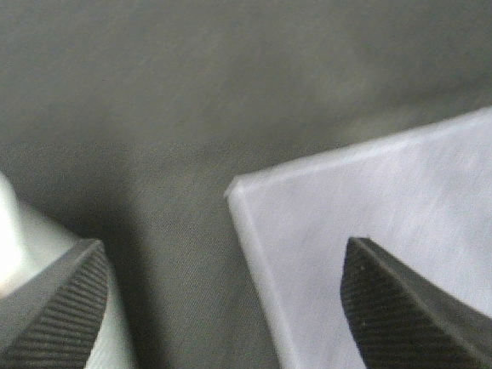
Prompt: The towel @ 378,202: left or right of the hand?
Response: Right

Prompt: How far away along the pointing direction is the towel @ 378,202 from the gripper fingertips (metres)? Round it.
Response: About 0.27 metres

